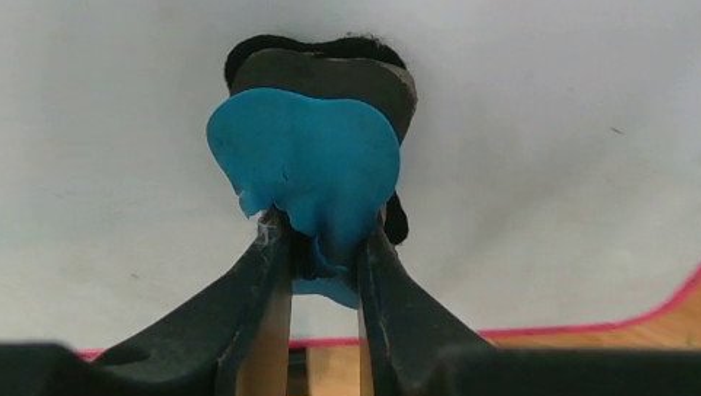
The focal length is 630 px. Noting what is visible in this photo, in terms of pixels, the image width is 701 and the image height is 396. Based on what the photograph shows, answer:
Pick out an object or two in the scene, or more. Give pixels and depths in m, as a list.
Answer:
- eraser (306,155): 0.118 m

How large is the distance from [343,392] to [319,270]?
6.30 inches

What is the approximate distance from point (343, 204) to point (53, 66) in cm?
6.7

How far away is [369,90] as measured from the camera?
116 mm

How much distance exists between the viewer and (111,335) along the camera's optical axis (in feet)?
0.69

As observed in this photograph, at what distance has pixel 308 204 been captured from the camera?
0.12 m

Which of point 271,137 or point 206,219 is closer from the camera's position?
point 271,137

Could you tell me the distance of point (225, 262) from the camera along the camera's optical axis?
18.3cm

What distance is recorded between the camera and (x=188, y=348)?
0.253ft

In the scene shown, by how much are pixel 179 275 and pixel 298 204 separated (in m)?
0.08

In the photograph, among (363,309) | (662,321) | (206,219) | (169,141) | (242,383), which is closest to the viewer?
(242,383)

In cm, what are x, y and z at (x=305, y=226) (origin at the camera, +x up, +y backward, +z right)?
(-0.6, -12.7, -0.9)

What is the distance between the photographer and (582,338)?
0.29m

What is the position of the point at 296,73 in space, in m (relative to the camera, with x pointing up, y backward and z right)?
(0.024, -0.117, -0.010)

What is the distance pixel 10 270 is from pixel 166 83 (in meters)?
0.09

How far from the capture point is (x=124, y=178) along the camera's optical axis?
0.511 ft

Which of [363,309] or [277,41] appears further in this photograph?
[277,41]

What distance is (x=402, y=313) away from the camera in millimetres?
92
